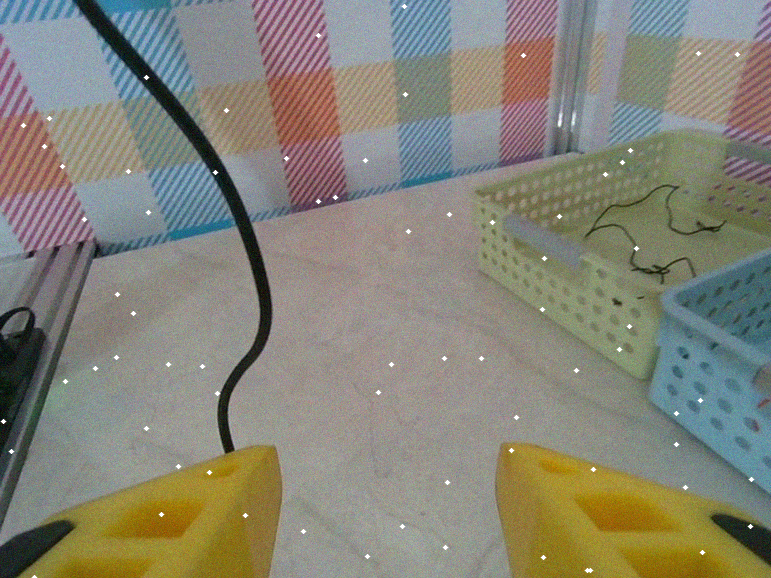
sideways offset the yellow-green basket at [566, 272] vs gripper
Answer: 0.135 metres right or so.
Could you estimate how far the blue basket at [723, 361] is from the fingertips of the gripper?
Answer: 0.235 metres away.
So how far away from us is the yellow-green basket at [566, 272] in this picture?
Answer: That's 0.348 metres.
